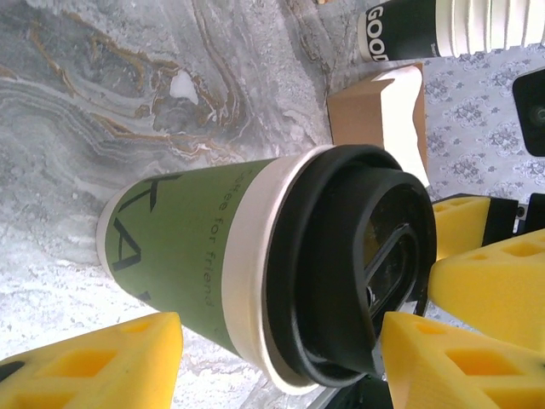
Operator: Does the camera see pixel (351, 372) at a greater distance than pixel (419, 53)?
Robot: No
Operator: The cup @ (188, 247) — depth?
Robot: ~0.107 m
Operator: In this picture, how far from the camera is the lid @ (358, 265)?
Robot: ~0.084 m
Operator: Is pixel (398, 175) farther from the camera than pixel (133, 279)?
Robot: No
